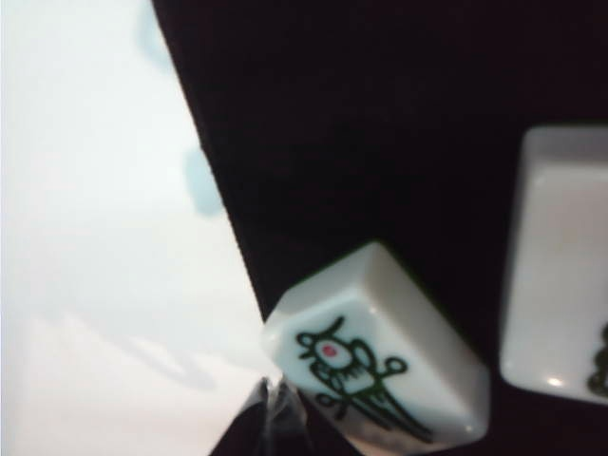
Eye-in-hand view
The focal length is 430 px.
What is the distance between the camera and the spot at pixel <413, 335> in cm? Tell me briefly.
Roughly 8.2 centimeters from the viewpoint.
Guess how far the spot at pixel <505, 63> is from the lens. (Unit: cm) Tell me briefly.
Maybe 7.3 centimeters.
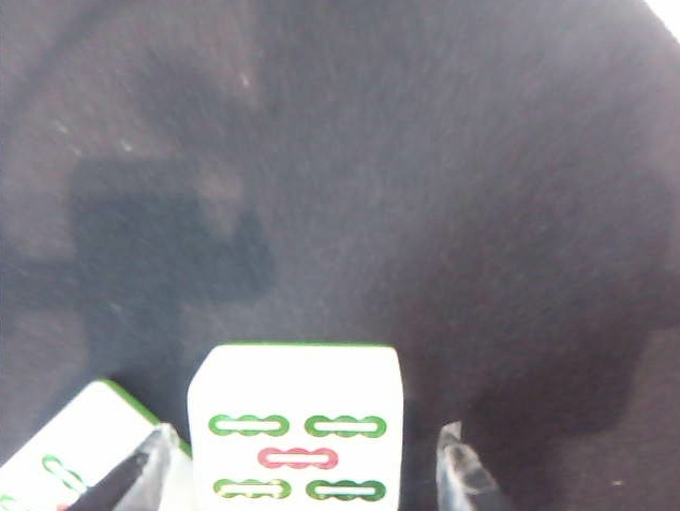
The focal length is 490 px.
What is the distance between the camera and the spot at pixel <369, 391> in cm? Tell me briefly.
Roughly 9.9 centimeters from the viewpoint.
Guess how far the spot at pixel <299, 85> is from the lens. (Unit: cm) Tell me briefly.
Maybe 10.2 centimeters.
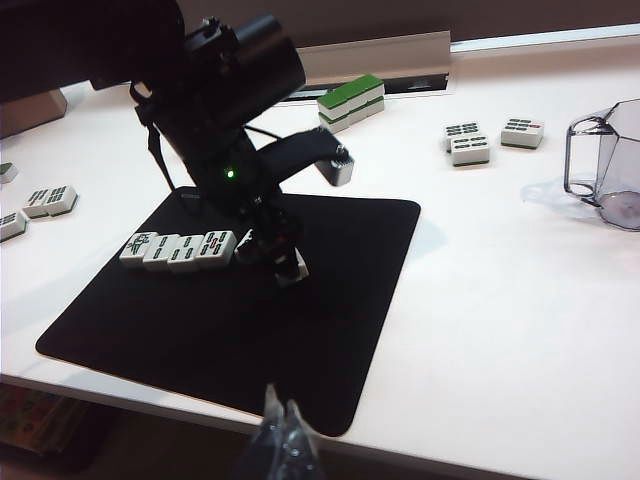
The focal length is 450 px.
What is the distance between the camera and the spot at pixel <358, 93> in cm? Tell me briefly.
Roughly 68.0 centimeters from the viewpoint.
Guess how far the spot at pixel <416, 277> is from the lens. (Unit: cm) Tell me briefly.
Maybe 45.2 centimeters.
